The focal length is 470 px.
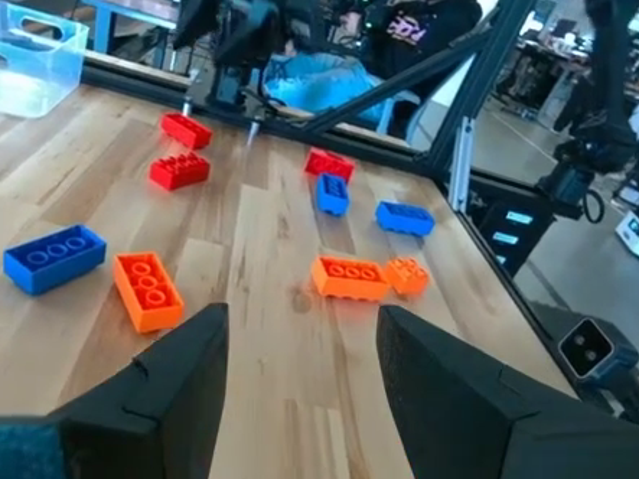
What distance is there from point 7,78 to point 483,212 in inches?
29.74

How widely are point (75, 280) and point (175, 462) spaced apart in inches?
12.45

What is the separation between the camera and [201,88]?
0.750 meters

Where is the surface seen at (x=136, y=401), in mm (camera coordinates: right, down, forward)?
(-24, 21, 59)

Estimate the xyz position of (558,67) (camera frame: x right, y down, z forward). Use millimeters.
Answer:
(2213, -1608, 4620)

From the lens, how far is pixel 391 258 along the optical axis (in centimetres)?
52.8

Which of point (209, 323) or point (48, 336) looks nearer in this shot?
point (209, 323)

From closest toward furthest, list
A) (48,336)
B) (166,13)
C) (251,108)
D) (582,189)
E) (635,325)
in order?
(48,336) → (251,108) → (582,189) → (166,13) → (635,325)

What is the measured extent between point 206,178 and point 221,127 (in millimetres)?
191

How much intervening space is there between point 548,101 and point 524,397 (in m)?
5.255

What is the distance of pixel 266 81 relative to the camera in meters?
0.776

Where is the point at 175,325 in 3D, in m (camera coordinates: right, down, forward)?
(-0.104, 0.061, 0.324)

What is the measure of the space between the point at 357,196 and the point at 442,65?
27.3 centimetres

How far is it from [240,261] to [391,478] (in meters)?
0.220

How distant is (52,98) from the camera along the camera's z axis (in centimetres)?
55.0

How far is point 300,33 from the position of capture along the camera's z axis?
505 millimetres

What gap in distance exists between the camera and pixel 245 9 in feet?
1.604

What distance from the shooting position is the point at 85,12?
2174mm

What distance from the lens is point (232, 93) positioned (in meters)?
0.725

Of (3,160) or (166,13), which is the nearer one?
(3,160)

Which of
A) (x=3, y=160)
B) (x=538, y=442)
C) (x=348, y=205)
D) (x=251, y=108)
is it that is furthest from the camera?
(x=251, y=108)

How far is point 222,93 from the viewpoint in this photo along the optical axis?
2.392 feet

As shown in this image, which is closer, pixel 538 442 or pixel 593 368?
pixel 538 442
